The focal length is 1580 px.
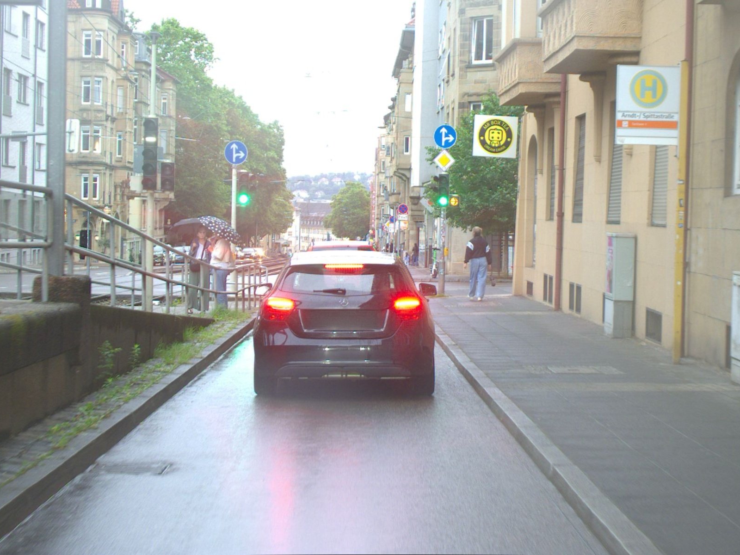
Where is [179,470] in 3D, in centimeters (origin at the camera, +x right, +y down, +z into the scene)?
(-129, 129, 1070)

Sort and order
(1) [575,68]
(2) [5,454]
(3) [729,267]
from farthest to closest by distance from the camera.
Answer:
1. (1) [575,68]
2. (3) [729,267]
3. (2) [5,454]

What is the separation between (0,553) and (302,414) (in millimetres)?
6679

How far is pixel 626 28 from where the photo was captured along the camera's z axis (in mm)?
22948

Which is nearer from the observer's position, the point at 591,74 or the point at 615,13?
the point at 615,13

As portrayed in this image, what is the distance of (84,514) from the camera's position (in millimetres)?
8874

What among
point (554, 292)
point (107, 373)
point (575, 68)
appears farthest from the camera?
point (554, 292)

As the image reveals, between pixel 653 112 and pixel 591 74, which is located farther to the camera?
pixel 591 74

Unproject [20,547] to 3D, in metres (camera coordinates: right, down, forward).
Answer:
(-1.76, 1.35, 7.99)

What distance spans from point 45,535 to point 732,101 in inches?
465

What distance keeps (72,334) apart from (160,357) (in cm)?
574

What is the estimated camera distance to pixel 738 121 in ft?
57.5

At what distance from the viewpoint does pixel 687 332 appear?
66.3 ft

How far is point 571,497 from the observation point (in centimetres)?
958

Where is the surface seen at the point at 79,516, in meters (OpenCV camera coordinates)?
(-1.62, 1.33, 8.88)

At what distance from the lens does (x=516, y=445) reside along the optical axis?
12.1 meters

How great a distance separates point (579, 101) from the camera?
3107 cm

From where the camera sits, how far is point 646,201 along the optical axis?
2358 centimetres

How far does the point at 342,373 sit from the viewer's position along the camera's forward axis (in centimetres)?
1481

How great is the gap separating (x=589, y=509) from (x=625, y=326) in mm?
14348

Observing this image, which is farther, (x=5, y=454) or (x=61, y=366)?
(x=61, y=366)

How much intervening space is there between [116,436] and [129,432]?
58 centimetres

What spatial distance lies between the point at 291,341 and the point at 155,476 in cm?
446
